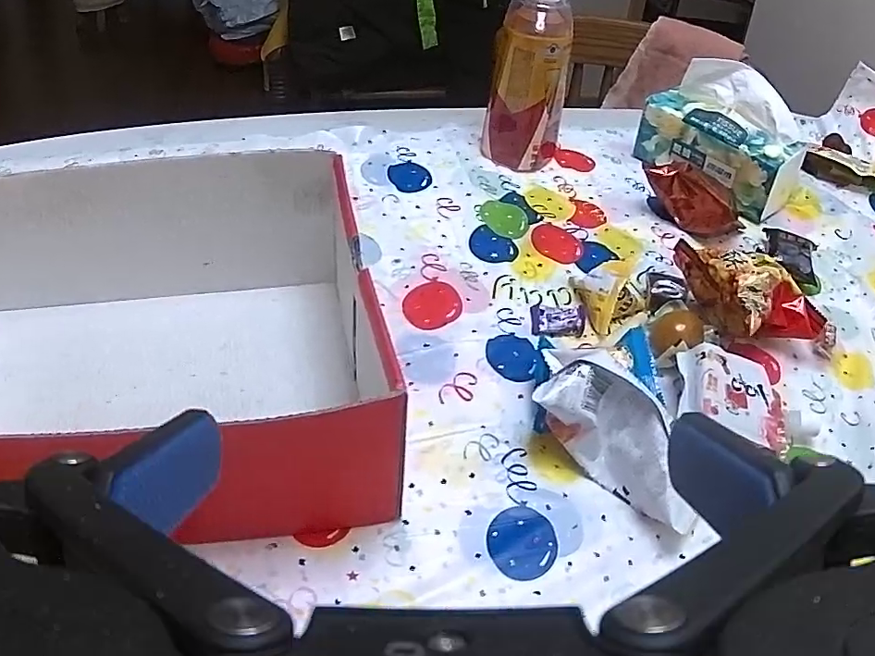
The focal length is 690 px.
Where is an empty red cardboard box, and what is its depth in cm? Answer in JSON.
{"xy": [316, 460], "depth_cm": 29.3}
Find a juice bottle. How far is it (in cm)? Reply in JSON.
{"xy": [527, 71], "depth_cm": 59.9}
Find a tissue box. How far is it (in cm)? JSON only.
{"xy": [721, 150], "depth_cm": 62.2}
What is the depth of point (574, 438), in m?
0.38
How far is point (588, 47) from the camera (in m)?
1.02
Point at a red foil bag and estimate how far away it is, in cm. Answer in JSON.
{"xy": [694, 196], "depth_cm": 58.3}
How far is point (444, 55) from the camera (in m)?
2.06
